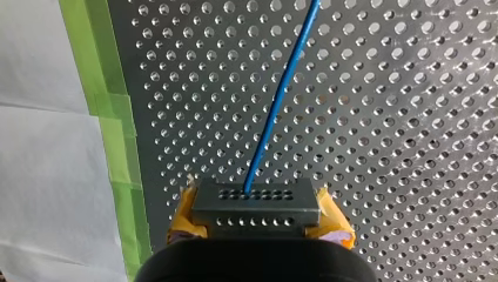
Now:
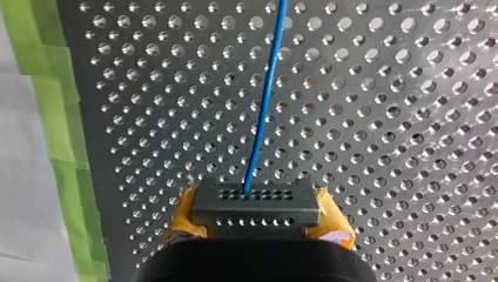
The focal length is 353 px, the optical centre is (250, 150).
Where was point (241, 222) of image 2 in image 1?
moved
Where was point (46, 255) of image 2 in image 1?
[100, 261]
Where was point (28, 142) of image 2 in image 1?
[92, 168]
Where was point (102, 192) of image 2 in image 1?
[151, 207]
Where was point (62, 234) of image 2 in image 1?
[115, 243]
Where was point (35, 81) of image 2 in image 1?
[101, 121]
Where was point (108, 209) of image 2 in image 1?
[156, 221]
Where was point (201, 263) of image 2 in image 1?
on the gripper
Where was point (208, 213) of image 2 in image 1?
on the gripper
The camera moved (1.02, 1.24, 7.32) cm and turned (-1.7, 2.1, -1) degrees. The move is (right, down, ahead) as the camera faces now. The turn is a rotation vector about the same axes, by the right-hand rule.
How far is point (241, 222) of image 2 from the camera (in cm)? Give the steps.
Match in image 1: it moved, so can't triangulate
Depth: about 11.3 cm
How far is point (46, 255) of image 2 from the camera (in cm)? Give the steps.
Match in image 1: (100, 261)
Lens distortion: small
Without the rotation = (100, 261) rotated by (1.7, -2.1, 1) degrees = (84, 249)
Shift in x = 84 - 46 = 38 px
Pixels from centre = 84 - 250 = -166 px
Depth = (focal length * move right - pixels from centre * move ahead) / shift = (353 * 1.02 - (-166) * 7.32) / 38 = (360.06 - (-1215.12)) / 38 = 1575.18 / 38 = 41.5 cm
